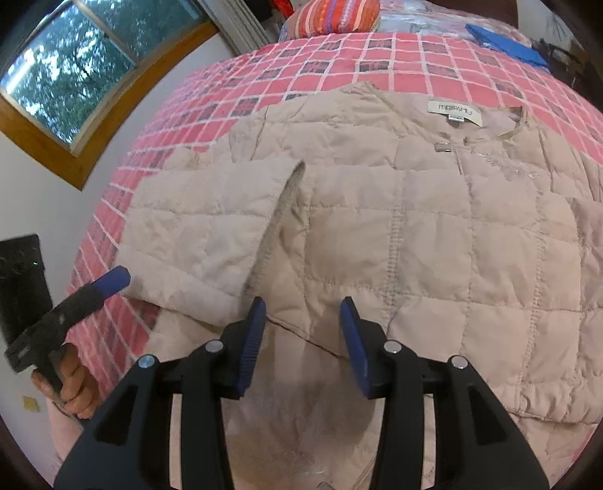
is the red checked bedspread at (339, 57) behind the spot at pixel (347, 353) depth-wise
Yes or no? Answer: Yes.
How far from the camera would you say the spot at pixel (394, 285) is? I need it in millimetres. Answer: 121 millimetres.
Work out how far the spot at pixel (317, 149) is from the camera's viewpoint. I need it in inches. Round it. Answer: 7 inches.
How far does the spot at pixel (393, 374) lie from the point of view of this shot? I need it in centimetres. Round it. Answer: 6 centimetres.
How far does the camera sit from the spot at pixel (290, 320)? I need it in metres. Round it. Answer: 0.14 metres.
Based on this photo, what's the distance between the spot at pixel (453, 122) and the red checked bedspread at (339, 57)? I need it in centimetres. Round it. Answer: 25 centimetres.
